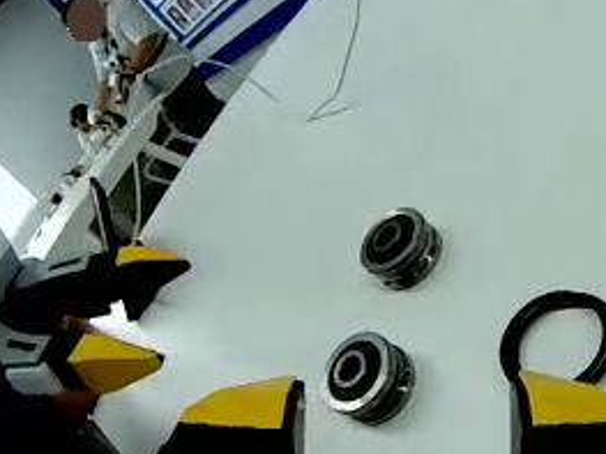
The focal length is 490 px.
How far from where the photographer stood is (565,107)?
0.236 m

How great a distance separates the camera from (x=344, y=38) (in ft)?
2.022

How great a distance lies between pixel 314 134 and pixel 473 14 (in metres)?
0.191

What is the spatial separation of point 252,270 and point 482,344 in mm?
230

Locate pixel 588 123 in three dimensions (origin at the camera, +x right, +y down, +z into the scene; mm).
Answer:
(146, -51, 217)

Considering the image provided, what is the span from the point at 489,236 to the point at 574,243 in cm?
4.8

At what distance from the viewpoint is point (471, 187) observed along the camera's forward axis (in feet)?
0.853

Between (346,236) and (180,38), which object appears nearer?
(346,236)

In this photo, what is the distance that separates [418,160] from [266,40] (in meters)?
3.155

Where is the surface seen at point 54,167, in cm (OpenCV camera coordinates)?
(-231.1, -44.9, 406.6)

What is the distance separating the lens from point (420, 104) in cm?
35.9

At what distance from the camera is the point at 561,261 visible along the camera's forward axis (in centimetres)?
18.7

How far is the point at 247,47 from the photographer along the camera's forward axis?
3.330 meters

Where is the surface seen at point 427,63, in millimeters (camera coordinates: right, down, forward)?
(106, -141, 396)

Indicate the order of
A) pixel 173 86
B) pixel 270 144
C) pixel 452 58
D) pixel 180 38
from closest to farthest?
pixel 452 58, pixel 270 144, pixel 173 86, pixel 180 38

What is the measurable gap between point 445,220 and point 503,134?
6.3 centimetres

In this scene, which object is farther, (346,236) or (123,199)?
(123,199)

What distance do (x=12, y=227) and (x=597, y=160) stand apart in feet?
15.420

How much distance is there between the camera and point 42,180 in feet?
13.222

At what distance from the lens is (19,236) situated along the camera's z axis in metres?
3.838

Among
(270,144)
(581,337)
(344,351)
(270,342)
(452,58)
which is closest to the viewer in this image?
(581,337)

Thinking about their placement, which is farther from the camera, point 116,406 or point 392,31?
point 392,31

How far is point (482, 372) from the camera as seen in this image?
186 millimetres
